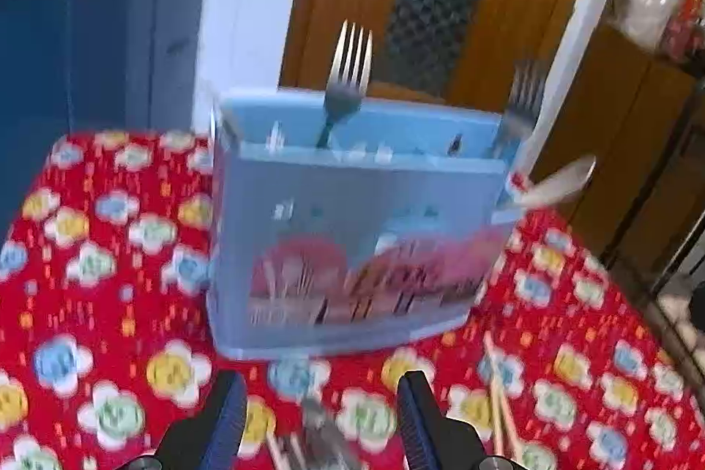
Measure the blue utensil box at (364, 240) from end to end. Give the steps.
Real span ~ 15.8 cm
Opposite edges: (360, 349), (370, 99)
Apparent span = sqrt((370 - 360)**2 + (349 - 99)**2) = 250 px
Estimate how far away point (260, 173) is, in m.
0.190
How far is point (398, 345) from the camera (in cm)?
30.6
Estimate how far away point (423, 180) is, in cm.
21.3
